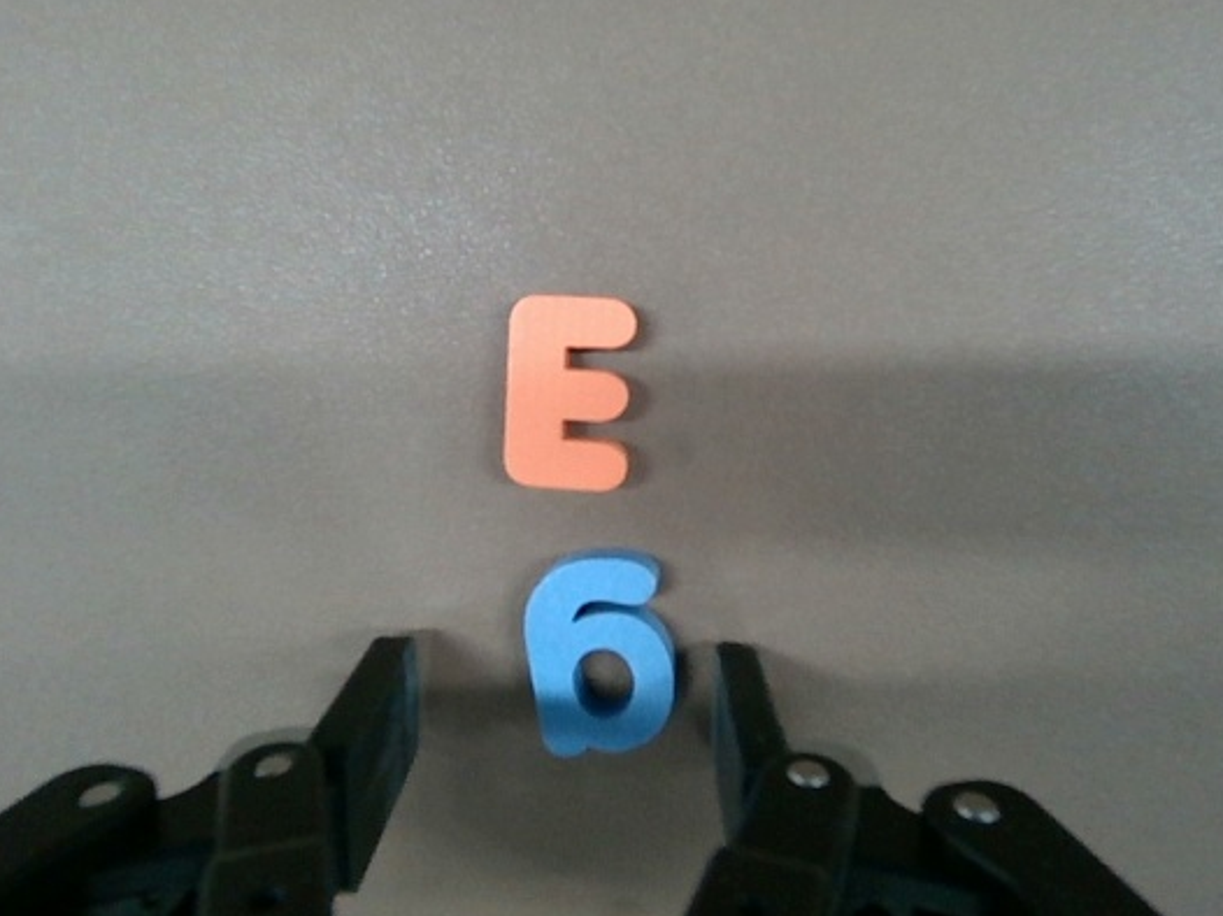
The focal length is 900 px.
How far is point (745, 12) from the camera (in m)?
0.15
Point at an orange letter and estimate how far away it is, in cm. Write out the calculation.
Pixel: (549, 391)
Edges: (564, 489), (574, 299)
Span in pixels = √((574 - 564)² + (489 - 299)²) = 190 px
Real span ≈ 3.1 cm
Depth = focal length × real span / span in pixels = 900 × 3.1 / 190 = 14.7 cm
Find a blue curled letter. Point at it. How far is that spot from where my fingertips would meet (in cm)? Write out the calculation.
Where the fingertips would meet: at (559, 713), depth ≈ 16.4 cm
Blue curled letter: at (587, 607), depth ≈ 15.2 cm
Ahead = object depth - fingertip depth = 15.2 - 16.4 = -1.2 cm
Right of the fingertips ≈ 0.5 cm
Down from the fingertips ≈ -2.3 cm
Total distance = √(ahead² + right² + down²) = √((-1.2)² + 0.5² + (-2.3)²) = 2.6 cm
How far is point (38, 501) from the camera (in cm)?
16.4
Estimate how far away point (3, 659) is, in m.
0.17
